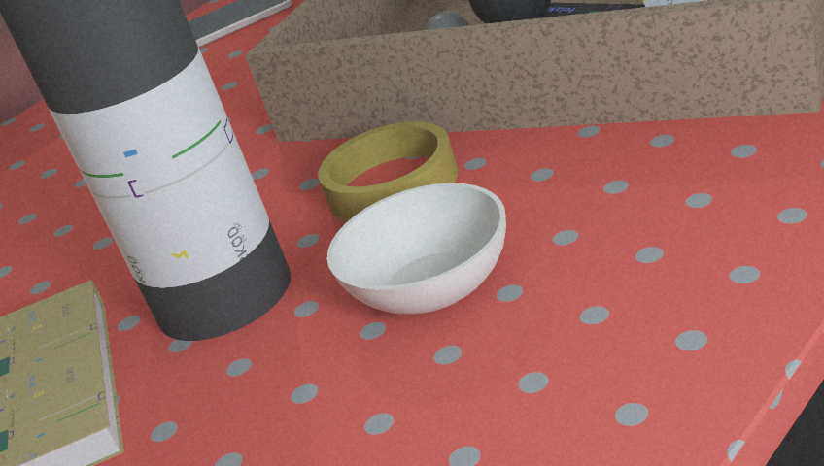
How far does the spot at (632,0) lie from the point of view of this shot?
1) 7.4 in
2) 34.8 in
3) 20.8 in
4) 12.4 in
Answer: 2) 34.8 in
How far is the bowl at (420,248) located from the spot at (273,300)?
1) 3.7 in
2) 2.0 in
3) 6.9 in
4) 13.1 in
Answer: 1) 3.7 in
Is the spot at (388,152) nearer the camera than the bowl at (420,248), or is it the reverse?
1) the bowl at (420,248)
2) the spot at (388,152)
Answer: 1) the bowl at (420,248)
How much extra distance from the camera does the spot at (188,7) have compared with the spot at (273,300)?
1) 12.5 in
2) 38.0 in
3) 21.8 in
4) 7.2 in
Answer: 3) 21.8 in
What is the depth value of the spot at (448,171)?
1) 28.0 in
2) 53.4 in
3) 14.7 in
4) 101.7 in
Answer: 1) 28.0 in
So how far away from us is the spot at (527,24) in this picture?
1) 9.2 in
2) 16.1 in
3) 28.0 in
Answer: 3) 28.0 in
Range to the spot at (739,417)?
1) 18.6 in
2) 28.5 in
Answer: 1) 18.6 in
